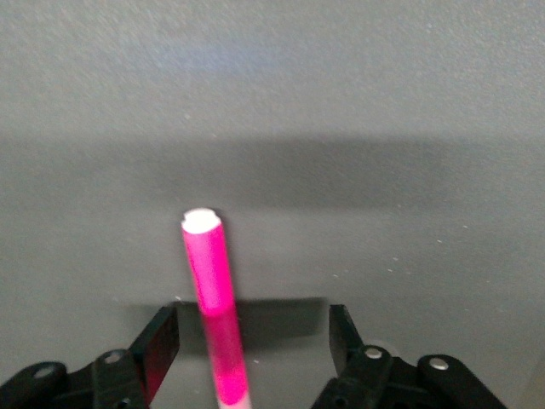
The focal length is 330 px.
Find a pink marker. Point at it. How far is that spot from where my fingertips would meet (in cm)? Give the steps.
Where the fingertips would meet: at (254, 333), depth ~ 16.4 cm
Pink marker: at (210, 294), depth ~ 13.9 cm
Ahead = object depth - fingertip depth = 13.9 - 16.4 = -2.5 cm
Right of the fingertips ~ -1.7 cm
Down from the fingertips ~ -2.6 cm
Distance = sqrt(ahead**2 + right**2 + down**2) = sqrt((-2.5)**2 + (-1.7)**2 + (-2.6)**2) = 4.0 cm
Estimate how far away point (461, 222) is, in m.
0.145
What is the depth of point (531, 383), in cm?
17.7
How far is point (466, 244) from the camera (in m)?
0.148
